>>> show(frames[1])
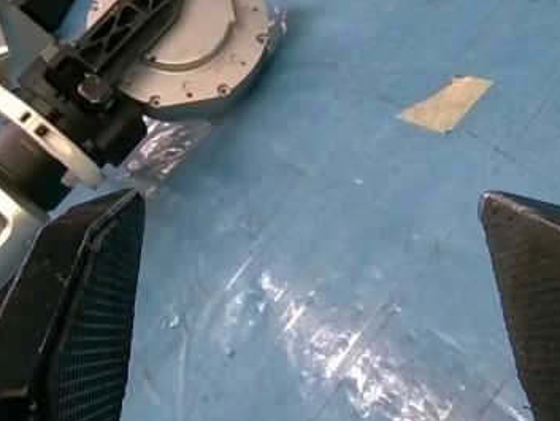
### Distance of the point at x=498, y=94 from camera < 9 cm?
no

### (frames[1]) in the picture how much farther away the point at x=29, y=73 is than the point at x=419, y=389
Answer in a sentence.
That's about 11.8 cm.

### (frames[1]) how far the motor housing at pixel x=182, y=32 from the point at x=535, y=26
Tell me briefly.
Somewhere around 16.4 cm.

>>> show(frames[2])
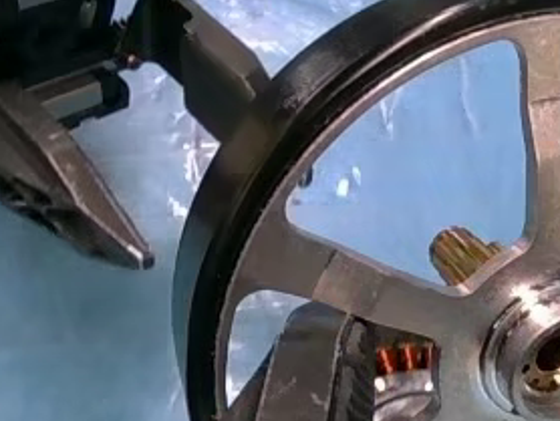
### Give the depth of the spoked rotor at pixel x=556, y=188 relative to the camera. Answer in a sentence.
I'd say 9.1 cm.

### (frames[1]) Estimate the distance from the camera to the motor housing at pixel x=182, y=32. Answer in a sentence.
I'd say 30.5 cm.

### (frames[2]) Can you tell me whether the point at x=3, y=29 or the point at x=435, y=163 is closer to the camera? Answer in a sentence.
The point at x=3, y=29 is the nearer one.

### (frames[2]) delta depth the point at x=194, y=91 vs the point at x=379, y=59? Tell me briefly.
13.7 cm, approximately.

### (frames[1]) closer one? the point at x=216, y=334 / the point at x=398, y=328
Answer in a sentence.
The point at x=398, y=328 is nearer the lens.

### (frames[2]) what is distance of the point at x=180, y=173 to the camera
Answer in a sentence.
The depth is 29.3 cm.

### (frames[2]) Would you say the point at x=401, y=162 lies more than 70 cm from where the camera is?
no

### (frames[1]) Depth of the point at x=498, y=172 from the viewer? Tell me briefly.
19.6 cm, roughly.

